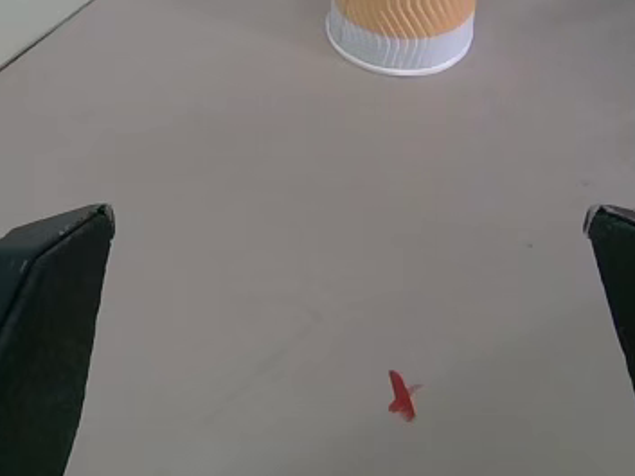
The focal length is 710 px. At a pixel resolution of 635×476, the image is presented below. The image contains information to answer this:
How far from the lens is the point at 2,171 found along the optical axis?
27.1 cm

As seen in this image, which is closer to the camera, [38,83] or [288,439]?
[288,439]

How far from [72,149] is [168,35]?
8.4 centimetres

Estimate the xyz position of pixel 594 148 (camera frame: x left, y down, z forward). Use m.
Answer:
(-0.112, -0.037, 0.290)

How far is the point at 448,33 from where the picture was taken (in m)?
0.31

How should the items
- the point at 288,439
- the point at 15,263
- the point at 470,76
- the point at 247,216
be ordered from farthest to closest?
the point at 470,76
the point at 247,216
the point at 288,439
the point at 15,263

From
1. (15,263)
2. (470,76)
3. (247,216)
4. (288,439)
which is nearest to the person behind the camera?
(15,263)

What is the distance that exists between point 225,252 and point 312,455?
0.08 m

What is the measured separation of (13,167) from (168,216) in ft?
0.23

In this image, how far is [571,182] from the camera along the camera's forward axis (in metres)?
0.28

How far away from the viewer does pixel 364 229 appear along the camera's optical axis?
0.848ft

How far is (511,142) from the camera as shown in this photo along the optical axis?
29.0 centimetres

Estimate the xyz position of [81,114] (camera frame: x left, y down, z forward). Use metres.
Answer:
(0.099, -0.052, 0.293)

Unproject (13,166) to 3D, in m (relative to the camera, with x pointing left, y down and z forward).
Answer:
(0.120, -0.028, 0.273)

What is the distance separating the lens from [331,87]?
0.31 m

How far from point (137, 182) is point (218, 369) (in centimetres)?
8.7

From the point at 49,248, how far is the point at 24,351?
1.3 centimetres

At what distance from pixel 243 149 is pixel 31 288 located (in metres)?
0.21

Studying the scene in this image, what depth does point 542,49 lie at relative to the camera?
1.081 ft

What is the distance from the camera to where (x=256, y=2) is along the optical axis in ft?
1.14

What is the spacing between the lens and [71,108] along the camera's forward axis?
0.966ft

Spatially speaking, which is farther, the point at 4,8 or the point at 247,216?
the point at 4,8

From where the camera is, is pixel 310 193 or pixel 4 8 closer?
pixel 310 193
